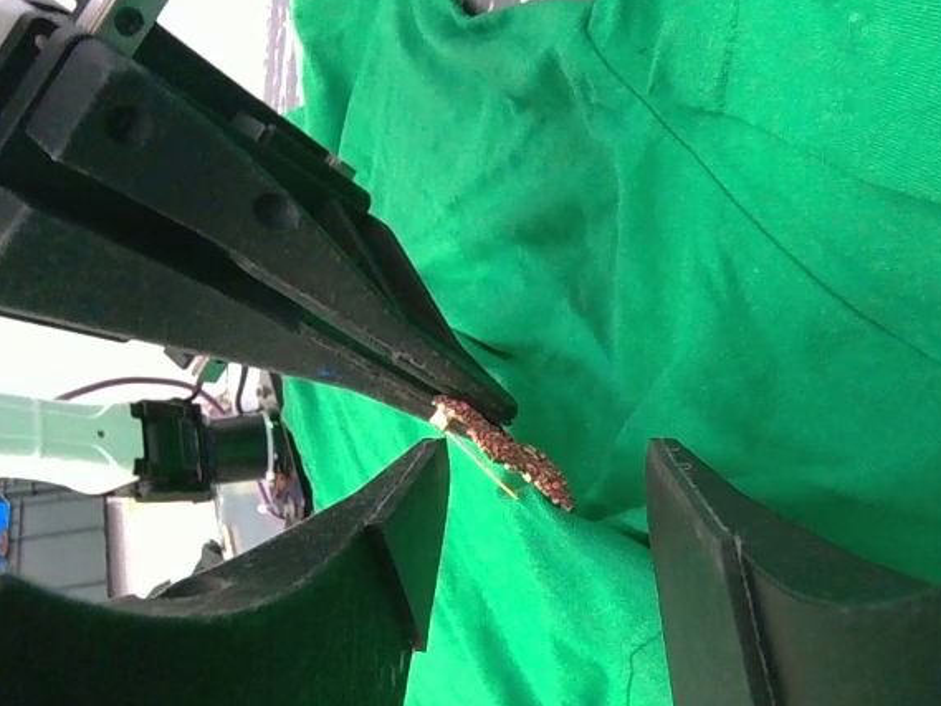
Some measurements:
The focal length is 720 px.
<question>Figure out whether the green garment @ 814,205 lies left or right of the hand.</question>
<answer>right</answer>
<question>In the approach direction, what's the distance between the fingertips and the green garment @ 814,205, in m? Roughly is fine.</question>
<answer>0.04 meters</answer>
